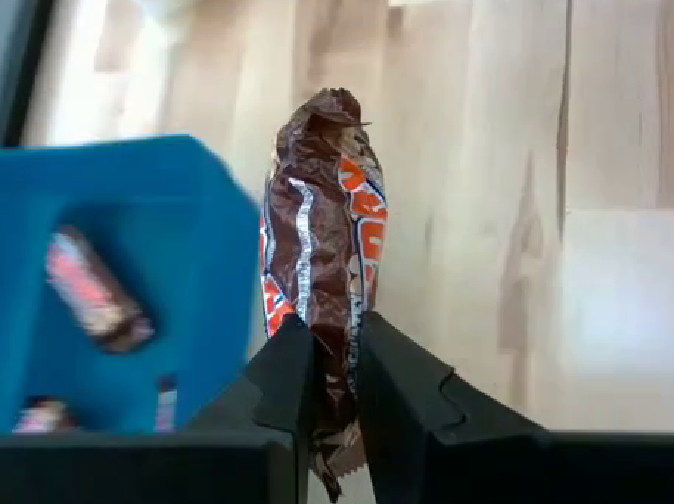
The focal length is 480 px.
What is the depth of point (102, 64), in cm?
34.3
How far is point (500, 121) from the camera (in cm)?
22.1
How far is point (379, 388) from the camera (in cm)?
8.2
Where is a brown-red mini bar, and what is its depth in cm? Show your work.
Pixel: (320, 232)
Endpoints: (262, 289), (375, 298)
Size in the image = √((375 - 262)² + (298 - 289)²) = 113 px
Real size ≈ 2.6 cm
Distance from the camera = focal length × real size / size in the image = 480 × 2.6 / 113 = 11.0 cm
